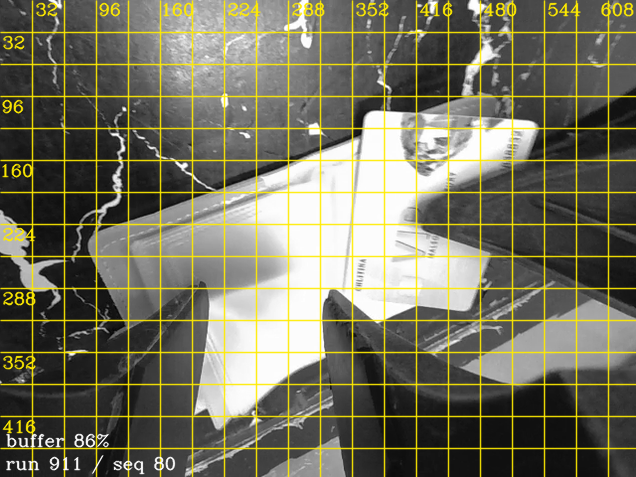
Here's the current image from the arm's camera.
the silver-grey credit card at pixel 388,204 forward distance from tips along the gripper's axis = 3.3 centimetres
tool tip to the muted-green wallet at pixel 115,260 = 4.9 centimetres
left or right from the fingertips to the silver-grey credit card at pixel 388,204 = right
